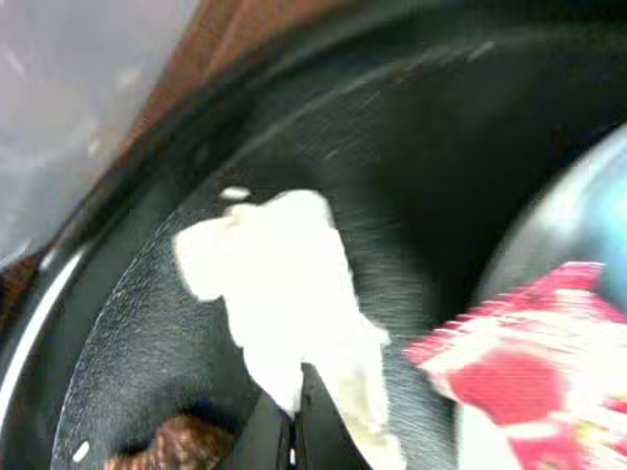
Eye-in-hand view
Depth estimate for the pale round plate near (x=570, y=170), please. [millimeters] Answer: Estimated at 123 mm.
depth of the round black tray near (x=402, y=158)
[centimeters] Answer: The camera is 12.6 cm from the round black tray near (x=402, y=158).
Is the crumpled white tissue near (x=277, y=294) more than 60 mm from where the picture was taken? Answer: yes
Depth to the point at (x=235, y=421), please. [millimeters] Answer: The depth is 134 mm.
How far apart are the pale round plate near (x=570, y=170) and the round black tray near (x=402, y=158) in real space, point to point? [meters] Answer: They're about 0.047 m apart.
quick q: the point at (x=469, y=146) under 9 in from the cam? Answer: yes
